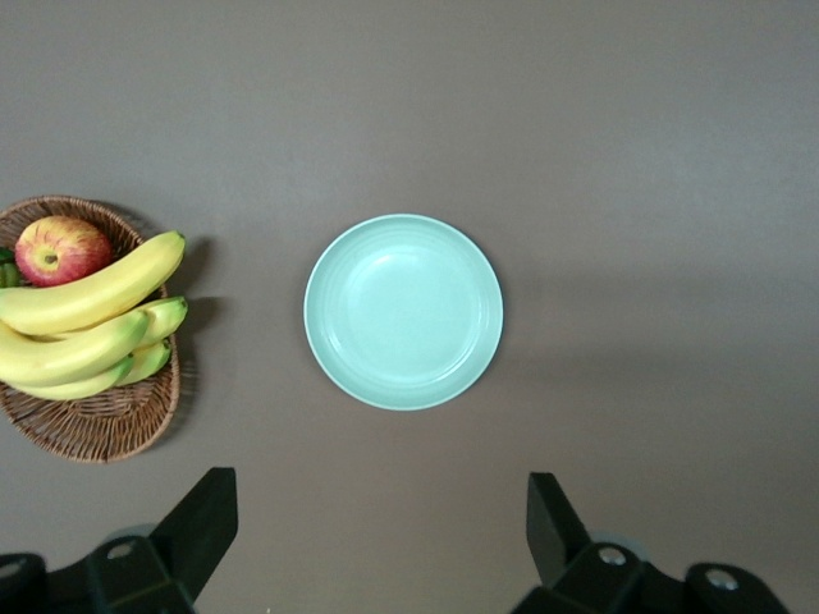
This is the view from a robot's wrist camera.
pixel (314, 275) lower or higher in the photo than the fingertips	Higher.
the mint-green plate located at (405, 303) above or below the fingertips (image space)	Above.
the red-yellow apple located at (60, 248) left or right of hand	Left.
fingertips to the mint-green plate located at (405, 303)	35.9 cm.
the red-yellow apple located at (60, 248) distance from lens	44.9 cm.
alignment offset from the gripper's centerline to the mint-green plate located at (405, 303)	0.1 cm right, 4.0 cm up.
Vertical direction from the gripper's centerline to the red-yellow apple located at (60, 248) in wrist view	Up.
